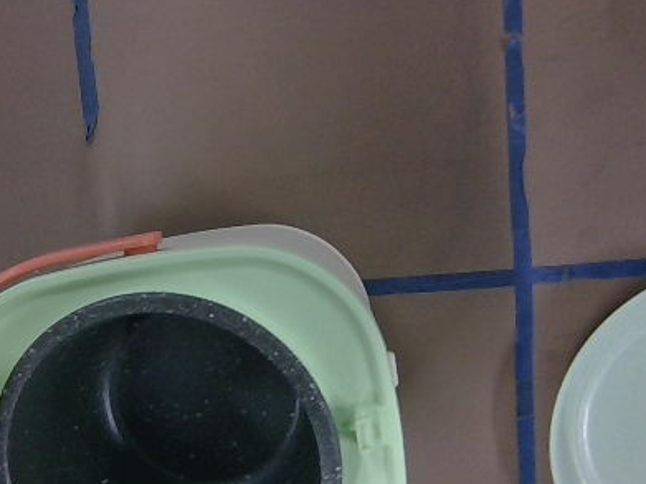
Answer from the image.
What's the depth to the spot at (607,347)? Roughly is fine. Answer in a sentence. It's about 0.44 meters away.
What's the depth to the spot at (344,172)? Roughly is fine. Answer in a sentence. It's about 0.45 meters away.
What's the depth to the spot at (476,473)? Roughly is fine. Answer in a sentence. It's about 0.47 meters away.
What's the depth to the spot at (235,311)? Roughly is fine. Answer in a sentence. It's about 0.27 meters away.
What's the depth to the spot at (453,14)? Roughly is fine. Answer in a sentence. It's about 0.43 meters away.
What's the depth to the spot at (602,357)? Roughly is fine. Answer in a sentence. It's about 0.44 meters away.
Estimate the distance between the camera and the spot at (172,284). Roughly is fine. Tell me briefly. Approximately 0.28 meters.
